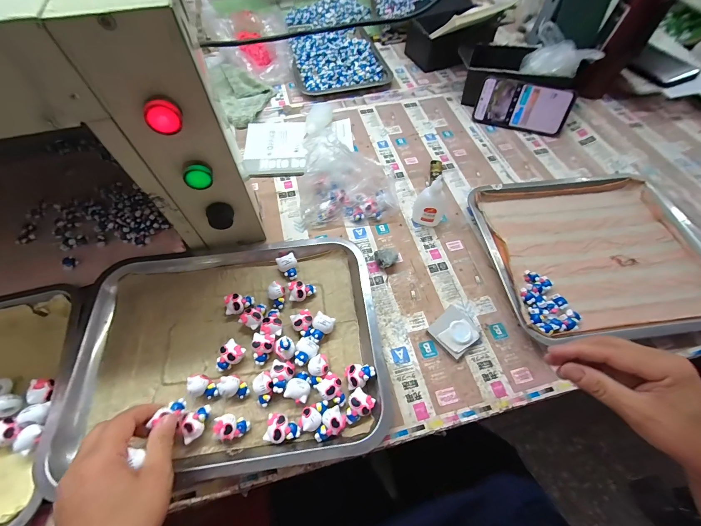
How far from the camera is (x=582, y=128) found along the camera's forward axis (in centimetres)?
53.3

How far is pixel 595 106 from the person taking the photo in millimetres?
528

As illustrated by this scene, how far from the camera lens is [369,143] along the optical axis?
555 millimetres

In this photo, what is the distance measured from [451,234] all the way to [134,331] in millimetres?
453

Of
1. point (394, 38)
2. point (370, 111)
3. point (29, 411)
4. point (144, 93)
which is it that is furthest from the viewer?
point (394, 38)

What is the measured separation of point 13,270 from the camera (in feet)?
1.304

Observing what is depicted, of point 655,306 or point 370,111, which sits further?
point 370,111

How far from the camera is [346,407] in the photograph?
0.322 metres

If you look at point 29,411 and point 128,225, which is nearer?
point 29,411

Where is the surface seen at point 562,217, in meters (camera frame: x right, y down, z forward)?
(0.334, -0.073, 0.465)

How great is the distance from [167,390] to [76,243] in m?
0.261

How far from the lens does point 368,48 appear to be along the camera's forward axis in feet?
2.209

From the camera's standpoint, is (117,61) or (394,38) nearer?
(117,61)

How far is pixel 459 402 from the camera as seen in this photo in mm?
337

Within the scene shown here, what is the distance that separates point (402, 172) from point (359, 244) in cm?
17.0

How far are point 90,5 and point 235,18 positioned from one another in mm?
658

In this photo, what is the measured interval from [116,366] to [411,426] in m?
0.345

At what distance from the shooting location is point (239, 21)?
70.3 centimetres

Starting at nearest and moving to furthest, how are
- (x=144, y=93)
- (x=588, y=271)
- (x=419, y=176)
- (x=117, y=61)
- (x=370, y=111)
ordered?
(x=117, y=61) < (x=144, y=93) < (x=588, y=271) < (x=419, y=176) < (x=370, y=111)

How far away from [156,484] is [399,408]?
23.1 centimetres

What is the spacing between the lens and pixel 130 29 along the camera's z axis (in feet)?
0.677

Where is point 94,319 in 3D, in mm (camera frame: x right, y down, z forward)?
(-310, 68, 357)

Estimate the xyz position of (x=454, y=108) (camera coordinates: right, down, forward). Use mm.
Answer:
(212, -314, 600)
